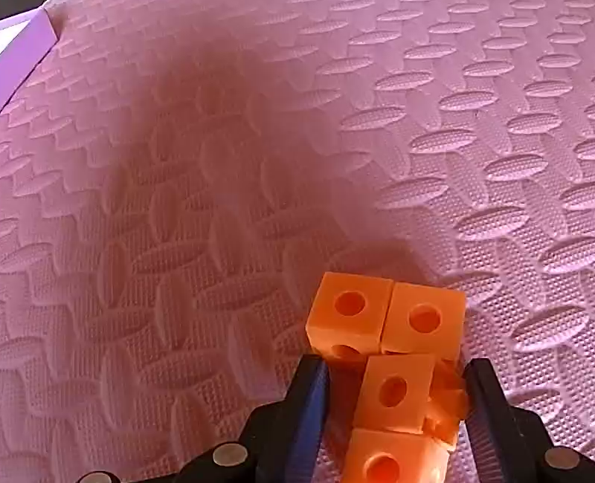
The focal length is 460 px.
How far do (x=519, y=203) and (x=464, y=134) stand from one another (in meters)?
0.039

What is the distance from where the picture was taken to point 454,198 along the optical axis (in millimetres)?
157

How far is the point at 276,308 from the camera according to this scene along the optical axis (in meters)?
0.143

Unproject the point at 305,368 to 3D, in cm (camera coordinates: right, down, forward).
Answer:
(0.1, 3.2, 11.4)

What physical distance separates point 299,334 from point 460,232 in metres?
0.064

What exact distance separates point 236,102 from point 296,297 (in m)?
0.106

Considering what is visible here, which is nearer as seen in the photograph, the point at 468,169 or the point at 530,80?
the point at 468,169

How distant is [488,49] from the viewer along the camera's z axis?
211 mm

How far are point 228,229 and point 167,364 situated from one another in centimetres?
5.2

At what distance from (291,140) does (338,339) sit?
9.7cm

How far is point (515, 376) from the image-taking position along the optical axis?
0.117 m

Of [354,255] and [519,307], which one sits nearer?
[519,307]

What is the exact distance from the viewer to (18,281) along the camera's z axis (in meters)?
0.165

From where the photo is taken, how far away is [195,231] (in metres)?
0.165

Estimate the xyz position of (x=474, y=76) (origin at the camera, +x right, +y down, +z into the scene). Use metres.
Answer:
(0.082, -0.080, 0.198)

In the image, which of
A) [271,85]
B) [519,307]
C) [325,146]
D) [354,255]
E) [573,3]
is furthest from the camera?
[573,3]

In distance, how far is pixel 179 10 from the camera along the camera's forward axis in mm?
278

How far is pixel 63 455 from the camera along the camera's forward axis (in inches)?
4.82

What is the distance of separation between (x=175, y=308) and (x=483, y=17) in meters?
0.229

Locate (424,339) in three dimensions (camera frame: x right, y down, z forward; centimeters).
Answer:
(3.1, 2.5, 10.9)

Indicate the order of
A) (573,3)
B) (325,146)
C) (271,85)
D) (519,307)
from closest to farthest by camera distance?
(519,307) → (325,146) → (271,85) → (573,3)

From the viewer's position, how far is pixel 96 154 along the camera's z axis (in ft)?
0.658

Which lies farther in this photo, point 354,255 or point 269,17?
point 269,17
